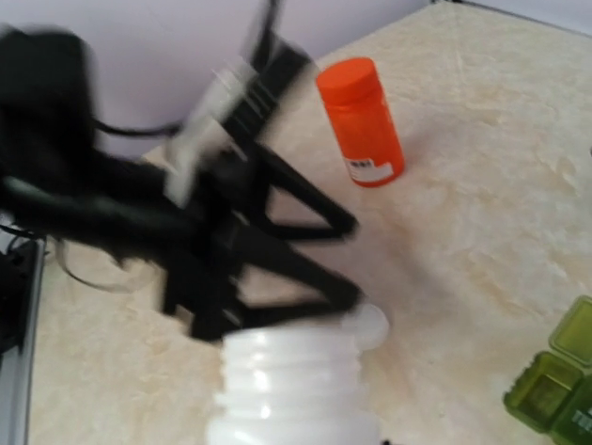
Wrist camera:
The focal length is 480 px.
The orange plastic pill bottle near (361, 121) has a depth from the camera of 38.7 cm.
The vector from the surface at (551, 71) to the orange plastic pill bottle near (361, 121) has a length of 24.9 cm.
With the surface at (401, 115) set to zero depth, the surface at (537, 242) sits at -18.7 cm.
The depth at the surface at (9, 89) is 18.3 cm.
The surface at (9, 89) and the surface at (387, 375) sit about 25.9 cm from each other.
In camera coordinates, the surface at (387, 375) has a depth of 29.0 cm.
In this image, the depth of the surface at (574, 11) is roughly 53.0 cm.
